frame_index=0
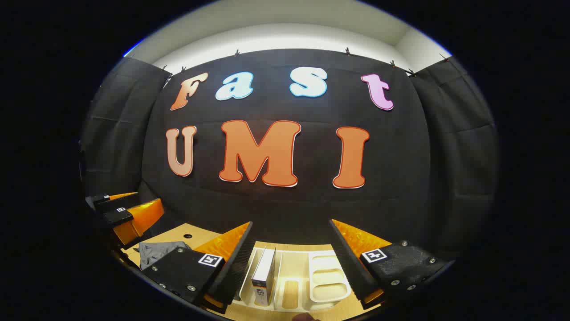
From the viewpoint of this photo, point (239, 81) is 589 millimetres away.
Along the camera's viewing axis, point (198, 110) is 609 millimetres out.
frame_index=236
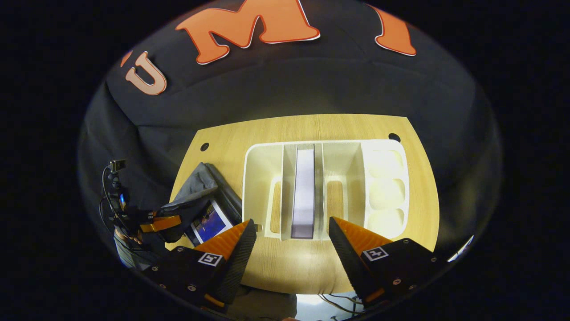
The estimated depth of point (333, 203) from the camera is 378 millimetres.
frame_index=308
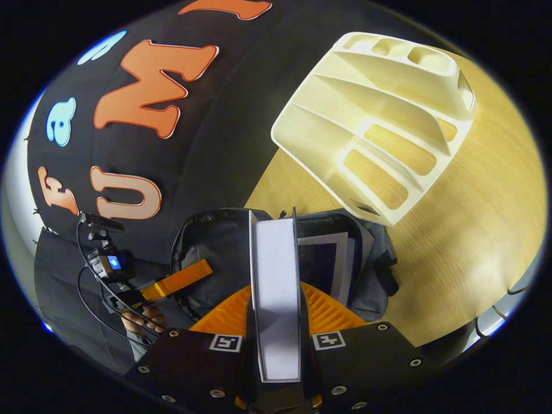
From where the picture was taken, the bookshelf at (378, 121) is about 317 millimetres away.
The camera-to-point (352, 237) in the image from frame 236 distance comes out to 94 millimetres.
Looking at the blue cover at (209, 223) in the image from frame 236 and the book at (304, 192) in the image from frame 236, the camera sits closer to the book.
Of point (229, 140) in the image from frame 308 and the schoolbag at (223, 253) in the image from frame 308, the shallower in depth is the schoolbag at (223, 253) in the image from frame 308.
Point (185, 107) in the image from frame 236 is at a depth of 485 millimetres.
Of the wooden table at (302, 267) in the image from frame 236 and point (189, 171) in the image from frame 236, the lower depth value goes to the wooden table at (302, 267) in the image from frame 236.
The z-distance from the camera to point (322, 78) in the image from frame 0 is 556 millimetres.
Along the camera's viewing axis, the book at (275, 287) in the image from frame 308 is 120 millimetres out.
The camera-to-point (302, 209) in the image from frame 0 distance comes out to 596 millimetres.
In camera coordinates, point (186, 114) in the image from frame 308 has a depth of 425 millimetres.
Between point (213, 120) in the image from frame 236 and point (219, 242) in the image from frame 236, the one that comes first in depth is point (219, 242) in the image from frame 236.
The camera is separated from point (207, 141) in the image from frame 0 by 600 millimetres.
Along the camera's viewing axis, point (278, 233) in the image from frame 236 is 369 millimetres out.
